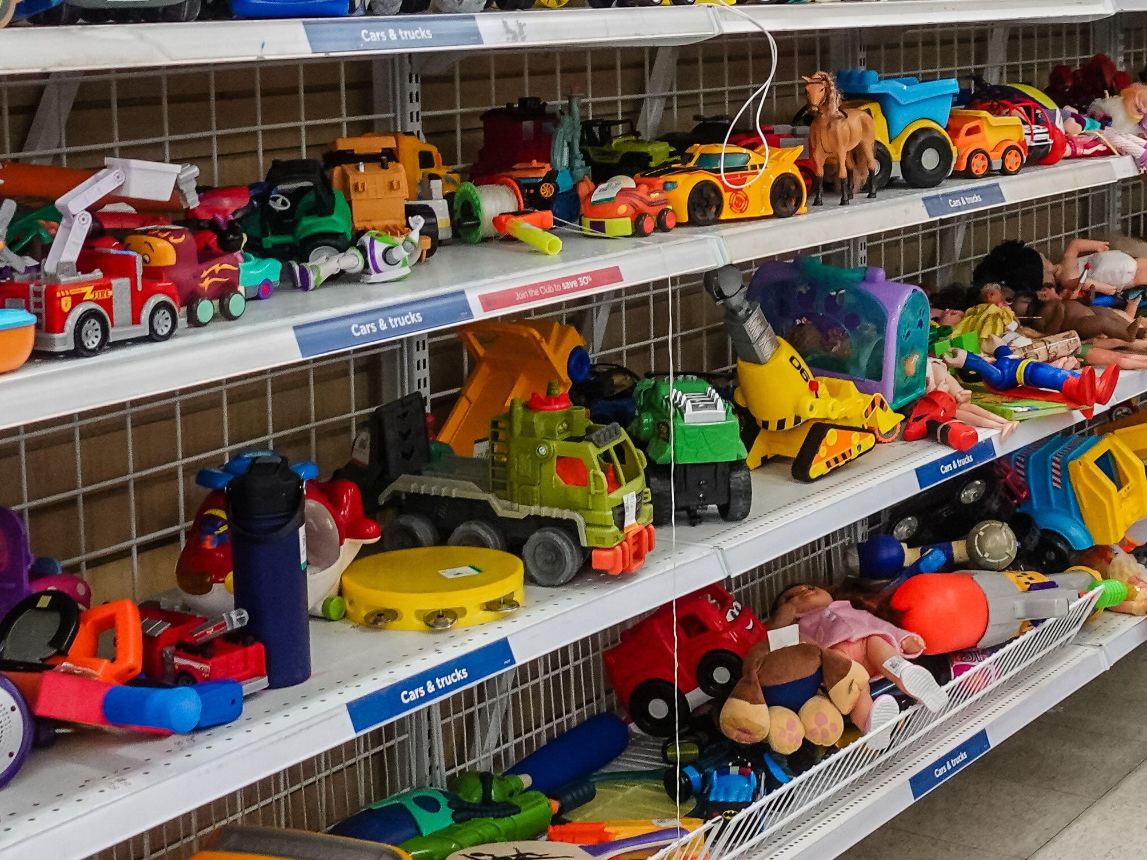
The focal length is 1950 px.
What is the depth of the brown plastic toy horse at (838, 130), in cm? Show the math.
Edges: (804, 82), (882, 169)
Real size: about 21.0 cm
Size in the image = sqrt((882 - 804)^2 + (169 - 82)^2) = 117 px
Depth = focal length * real size / size in the image = 1950 * 21.0 / 117 = 350.0 cm
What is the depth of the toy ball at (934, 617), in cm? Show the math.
Edges: (889, 605), (989, 605)
Real size: about 19.6 cm
Size in the image = 989 - 889 = 100 px
Depth = focal length * real size / size in the image = 1950 * 19.6 / 100 = 382.2 cm
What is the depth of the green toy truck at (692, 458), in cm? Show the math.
Edges: (687, 375), (687, 520)
Real size: about 23.3 cm
Size in the image = 520 - 375 = 145 px
Depth = focal length * real size / size in the image = 1950 * 23.3 / 145 = 313.3 cm
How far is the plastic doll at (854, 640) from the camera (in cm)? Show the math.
Edges: (783, 590), (917, 657)
Real size: about 28.2 cm
Size in the image = sqrt((917 - 783)^2 + (657 - 590)^2) = 150 px
Depth = focal length * real size / size in the image = 1950 * 28.2 / 150 = 366.6 cm
